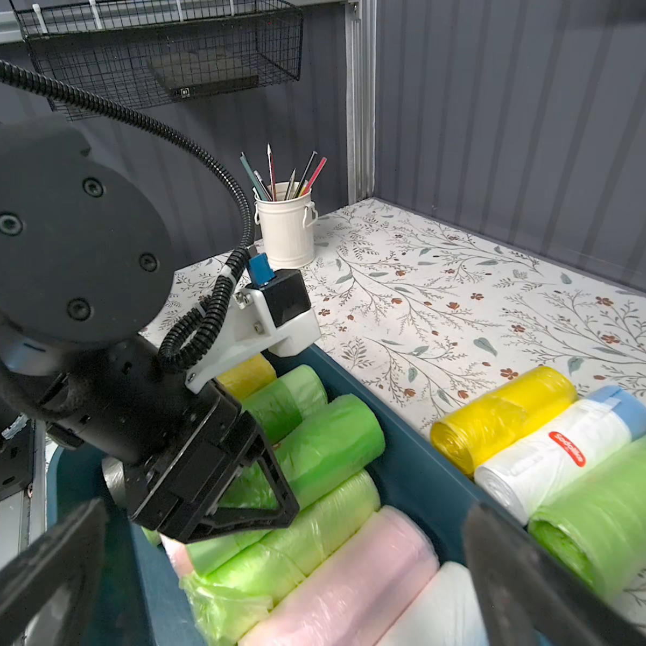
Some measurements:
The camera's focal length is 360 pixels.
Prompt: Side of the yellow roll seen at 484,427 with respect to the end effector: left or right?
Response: right

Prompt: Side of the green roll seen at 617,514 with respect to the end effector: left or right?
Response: right

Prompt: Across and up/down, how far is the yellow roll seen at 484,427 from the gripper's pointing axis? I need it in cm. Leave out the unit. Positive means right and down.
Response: (16.3, 12.4)

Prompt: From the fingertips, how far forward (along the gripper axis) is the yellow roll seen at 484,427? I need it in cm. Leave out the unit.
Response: 17.1

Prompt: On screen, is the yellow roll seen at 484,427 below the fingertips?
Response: no

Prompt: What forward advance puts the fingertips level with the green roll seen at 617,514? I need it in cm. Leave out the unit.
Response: 9.4

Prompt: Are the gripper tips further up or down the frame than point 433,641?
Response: up

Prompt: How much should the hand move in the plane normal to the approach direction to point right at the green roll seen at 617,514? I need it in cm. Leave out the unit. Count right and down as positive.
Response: (21.1, 12.2)

